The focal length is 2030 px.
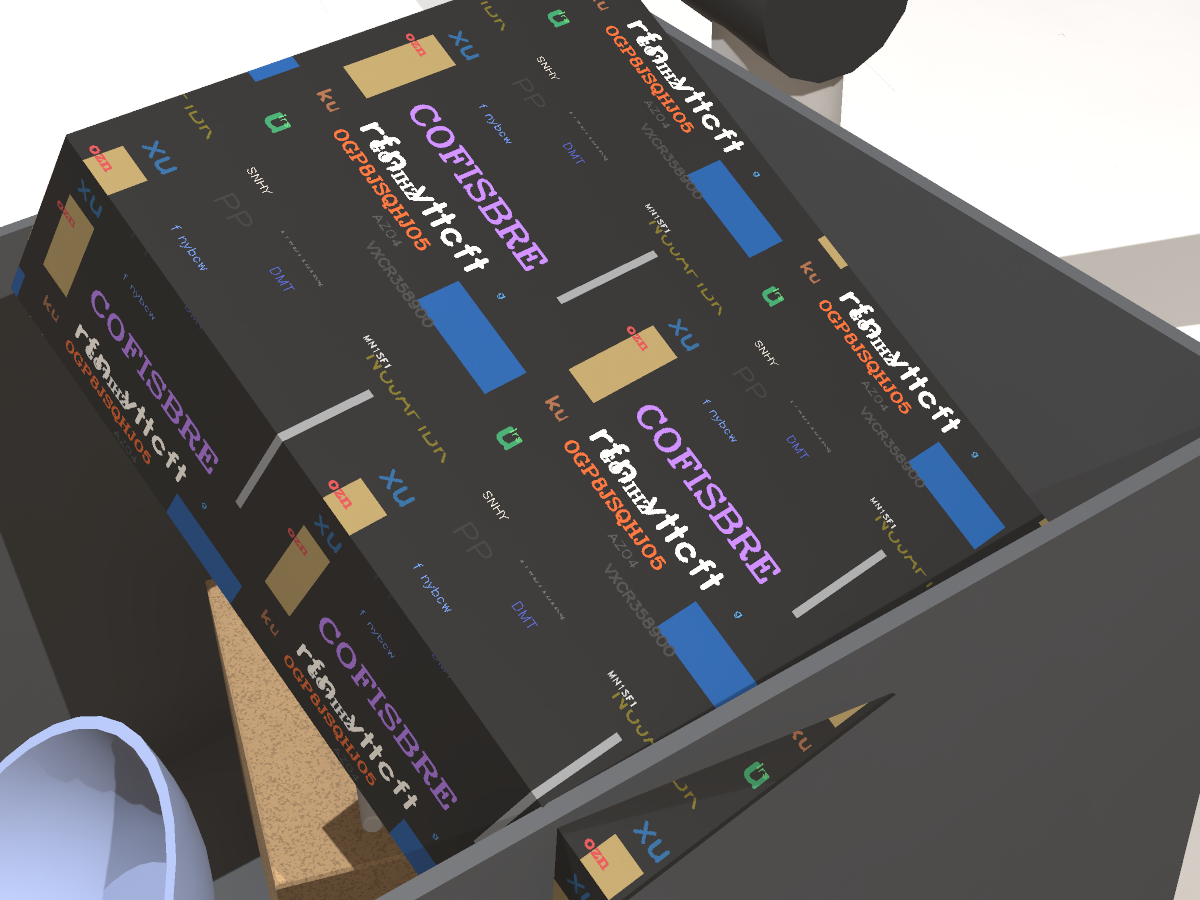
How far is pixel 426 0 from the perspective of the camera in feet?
3.708

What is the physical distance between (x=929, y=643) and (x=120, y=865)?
198 millimetres

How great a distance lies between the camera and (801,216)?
0.491 metres

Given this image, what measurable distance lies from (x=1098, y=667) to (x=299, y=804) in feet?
0.701

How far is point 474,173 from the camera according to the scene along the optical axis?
453 millimetres

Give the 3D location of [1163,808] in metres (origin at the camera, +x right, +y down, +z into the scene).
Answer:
(0.154, 0.098, 0.553)

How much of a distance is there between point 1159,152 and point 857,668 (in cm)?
63.8

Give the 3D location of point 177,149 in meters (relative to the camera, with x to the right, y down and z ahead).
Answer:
(-0.088, -0.062, 0.421)

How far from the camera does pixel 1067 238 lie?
0.931m

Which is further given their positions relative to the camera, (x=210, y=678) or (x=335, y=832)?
(x=210, y=678)

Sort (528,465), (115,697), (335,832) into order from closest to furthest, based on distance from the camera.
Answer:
(528,465) < (335,832) < (115,697)

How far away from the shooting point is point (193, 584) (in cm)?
65.0

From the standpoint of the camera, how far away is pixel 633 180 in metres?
0.473

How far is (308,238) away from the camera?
425 millimetres

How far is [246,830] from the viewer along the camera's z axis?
66.3 cm

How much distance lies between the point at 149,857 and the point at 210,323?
142 mm

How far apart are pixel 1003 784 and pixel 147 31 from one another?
0.774 meters

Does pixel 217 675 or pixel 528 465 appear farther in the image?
pixel 217 675

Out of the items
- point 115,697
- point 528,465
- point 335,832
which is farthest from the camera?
point 115,697

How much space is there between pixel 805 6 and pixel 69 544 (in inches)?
12.76

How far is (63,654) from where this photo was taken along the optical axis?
24.89 inches

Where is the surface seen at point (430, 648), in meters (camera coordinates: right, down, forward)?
(-0.033, 0.038, 0.390)
